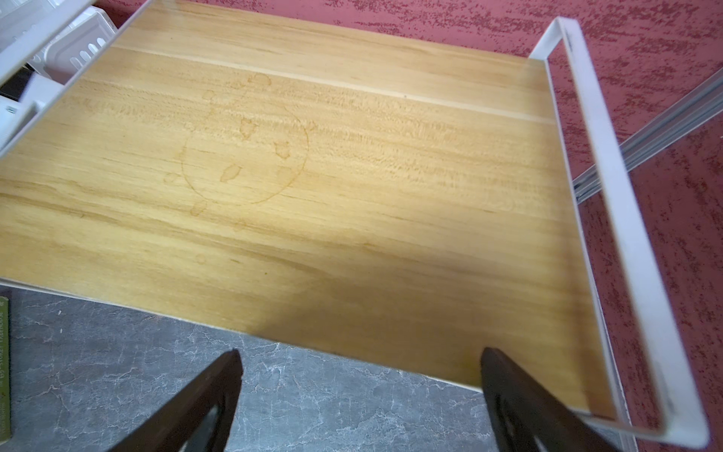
**Question:** Find the real distance, not the image one, between pixel column 156, row 165 and pixel column 115, row 180. Answer in inches. Answer in JSON.
**Answer:** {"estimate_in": 0.8}

**Question:** Work out how far pixel column 450, row 39 is from the camera's viewpoint. Answer in inches. Answer in JSON.
**Answer:** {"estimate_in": 14.3}

**Question:** Along the viewing direction, how far away is pixel column 115, row 180? Answer in inches. Answer in JSON.
**Answer:** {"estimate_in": 5.0}

**Question:** Is pixel column 305, row 74 in excess of 10 inches from the lens? Answer in JSON.
**Answer:** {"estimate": false}

**Question:** I want to know how far pixel column 646, row 99 is from the camera. Answer in inches. Answer in JSON.
**Answer:** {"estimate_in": 15.5}

